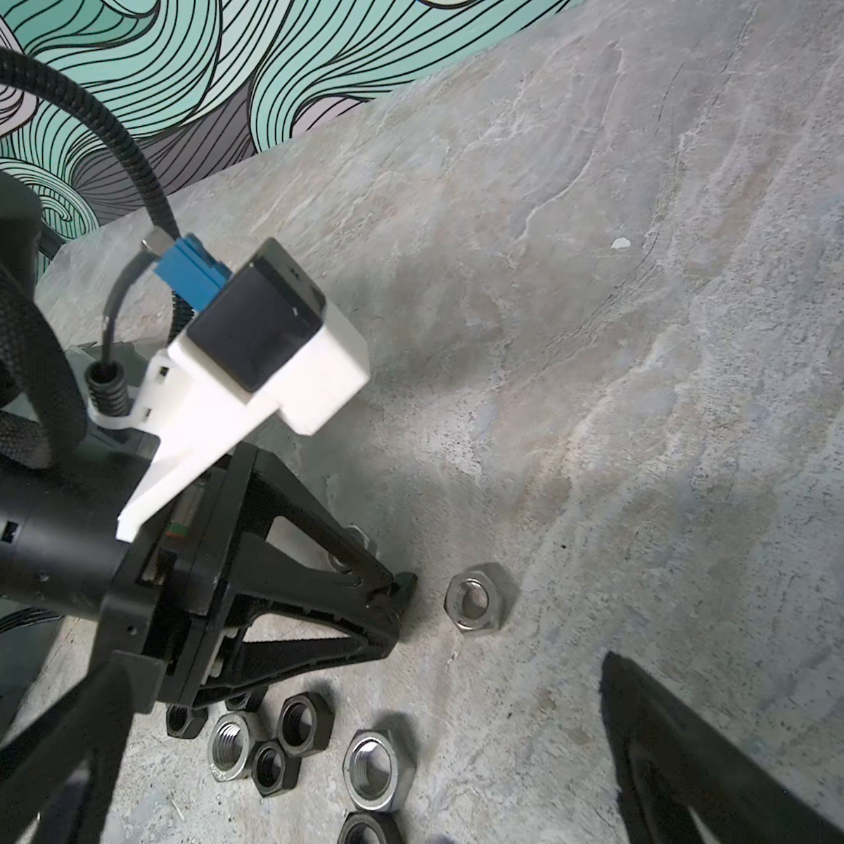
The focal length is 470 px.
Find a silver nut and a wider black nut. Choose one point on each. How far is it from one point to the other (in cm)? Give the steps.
Silver nut: at (376, 763), depth ≈ 17.9 cm
Wider black nut: at (307, 713), depth ≈ 20.5 cm
Difference across the image ≈ 2.9 cm
Depth difference = 20.5 - 17.9 = 2.6 cm
Distance = √(difference across the image² + depth difference²) = √(2.9² + 2.6²) = 3.9 cm
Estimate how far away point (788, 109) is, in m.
0.236
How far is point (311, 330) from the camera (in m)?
0.132
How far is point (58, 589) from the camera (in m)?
0.153
